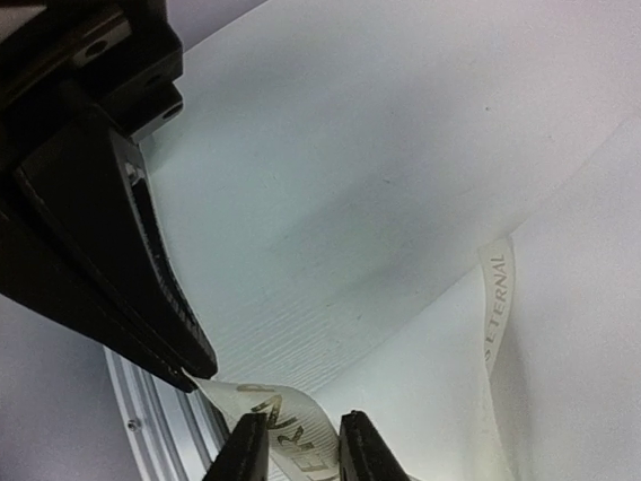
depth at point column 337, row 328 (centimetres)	29.1
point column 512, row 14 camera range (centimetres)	34.6
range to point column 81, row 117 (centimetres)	6.6
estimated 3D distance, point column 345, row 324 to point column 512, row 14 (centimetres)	37.3
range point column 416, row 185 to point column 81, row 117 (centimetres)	27.8
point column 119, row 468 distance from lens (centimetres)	28.7
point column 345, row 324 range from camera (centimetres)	29.0
